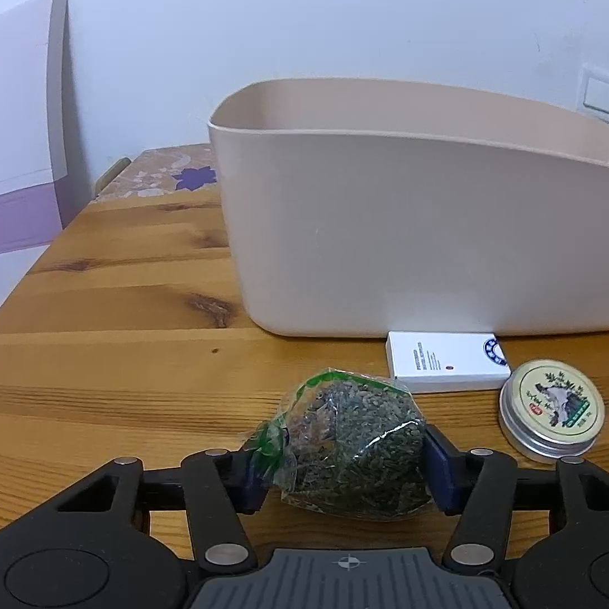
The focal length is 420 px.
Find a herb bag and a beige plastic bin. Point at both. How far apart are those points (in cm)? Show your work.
Herb bag: at (340, 447), depth ≈ 12.8 cm
Beige plastic bin: at (380, 205), depth ≈ 16.6 cm
Offset in the image plane ≈ 9.0 cm
Depth offset = 16.6 - 12.8 = 3.8 cm
Total distance = √(offset in the image plane² + depth offset²) = √(9.0² + 3.8²) = 9.8 cm
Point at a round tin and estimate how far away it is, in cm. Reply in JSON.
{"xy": [551, 415], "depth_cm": 17.2}
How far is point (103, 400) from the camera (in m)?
0.192
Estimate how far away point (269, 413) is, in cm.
19.5
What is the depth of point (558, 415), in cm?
17.2
